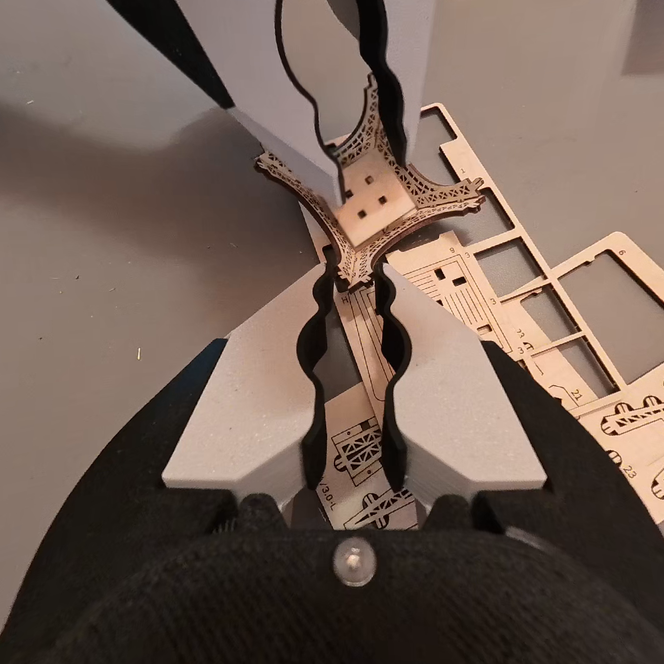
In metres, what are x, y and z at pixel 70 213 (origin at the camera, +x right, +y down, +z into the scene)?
(-0.142, -0.067, 0.210)

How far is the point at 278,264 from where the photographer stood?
179 mm

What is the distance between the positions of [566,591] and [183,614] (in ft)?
0.154

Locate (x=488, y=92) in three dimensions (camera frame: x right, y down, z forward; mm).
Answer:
(86, -133, 189)

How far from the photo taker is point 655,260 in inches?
5.88

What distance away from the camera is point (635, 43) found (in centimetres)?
18.2

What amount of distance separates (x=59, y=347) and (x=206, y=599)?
0.177 m

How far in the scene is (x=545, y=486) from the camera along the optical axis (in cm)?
6.3

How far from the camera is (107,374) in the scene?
17.7 centimetres

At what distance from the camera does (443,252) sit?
0.163m

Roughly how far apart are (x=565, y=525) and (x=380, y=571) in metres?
0.030

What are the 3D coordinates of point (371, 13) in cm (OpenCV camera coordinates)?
(1.2, -9.8, 10.5)

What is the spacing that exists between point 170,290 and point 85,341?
4.5 cm

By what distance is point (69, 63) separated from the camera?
0.821 ft

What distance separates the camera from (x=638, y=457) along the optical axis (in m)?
0.130

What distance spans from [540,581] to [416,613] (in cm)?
1.7

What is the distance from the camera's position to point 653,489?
127 millimetres

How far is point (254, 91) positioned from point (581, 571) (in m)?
0.129
